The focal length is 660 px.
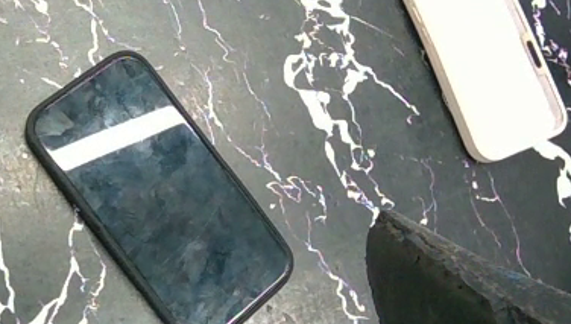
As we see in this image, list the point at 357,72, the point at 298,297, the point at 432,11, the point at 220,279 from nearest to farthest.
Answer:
the point at 220,279 → the point at 298,297 → the point at 357,72 → the point at 432,11

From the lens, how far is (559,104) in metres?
0.46

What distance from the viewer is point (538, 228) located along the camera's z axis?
0.44 metres

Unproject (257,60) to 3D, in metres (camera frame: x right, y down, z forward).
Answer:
(-0.017, -0.059, 0.382)

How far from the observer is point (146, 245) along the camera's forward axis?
1.069 feet

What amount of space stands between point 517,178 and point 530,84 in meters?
0.07

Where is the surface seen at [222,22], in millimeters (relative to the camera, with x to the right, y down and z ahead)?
(-37, -81, 377)

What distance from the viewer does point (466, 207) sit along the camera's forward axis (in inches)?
16.63

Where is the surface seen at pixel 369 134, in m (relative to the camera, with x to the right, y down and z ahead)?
(0.048, -0.017, 0.404)

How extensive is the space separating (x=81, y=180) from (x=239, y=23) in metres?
0.13

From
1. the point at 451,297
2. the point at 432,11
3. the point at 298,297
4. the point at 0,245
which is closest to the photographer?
the point at 451,297

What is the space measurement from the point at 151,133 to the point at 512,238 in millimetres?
237

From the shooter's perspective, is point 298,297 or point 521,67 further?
point 521,67

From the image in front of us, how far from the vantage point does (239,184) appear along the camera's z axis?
0.35m

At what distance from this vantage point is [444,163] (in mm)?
421

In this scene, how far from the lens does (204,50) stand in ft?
1.21

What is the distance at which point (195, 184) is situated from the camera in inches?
13.42

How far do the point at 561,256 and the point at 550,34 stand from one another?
0.490 feet

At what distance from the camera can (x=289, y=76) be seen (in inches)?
15.29

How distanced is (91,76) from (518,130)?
275mm

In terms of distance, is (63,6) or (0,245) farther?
(63,6)

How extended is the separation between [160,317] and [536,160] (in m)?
0.27

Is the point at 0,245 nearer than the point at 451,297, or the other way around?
the point at 451,297
